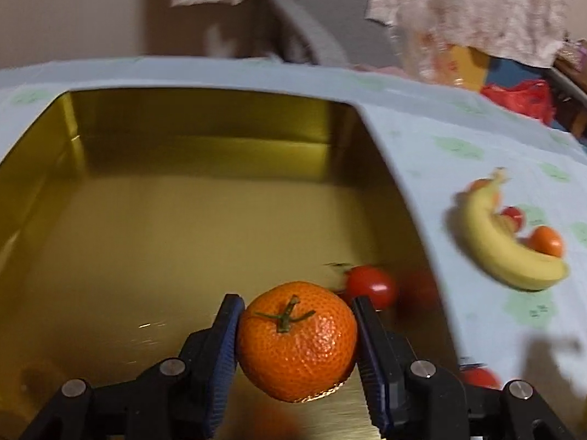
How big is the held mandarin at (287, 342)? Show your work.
True span ≈ 3.7 cm
Endpoints: (235, 342), (357, 342)
Span in the image = 357 − 235 = 122 px
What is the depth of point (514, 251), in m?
0.228
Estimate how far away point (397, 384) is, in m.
0.073
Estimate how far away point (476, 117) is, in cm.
43.3
